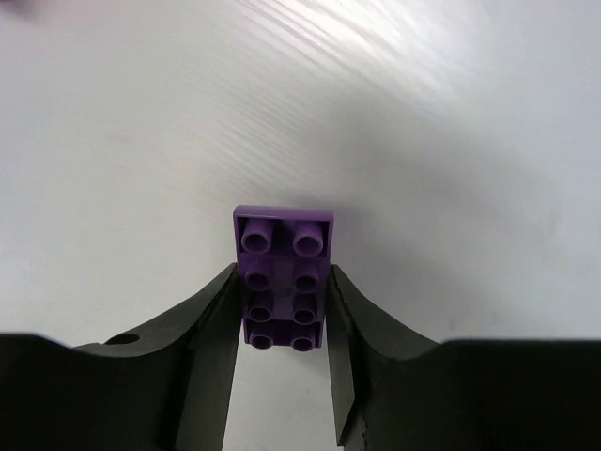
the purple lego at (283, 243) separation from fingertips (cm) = 3
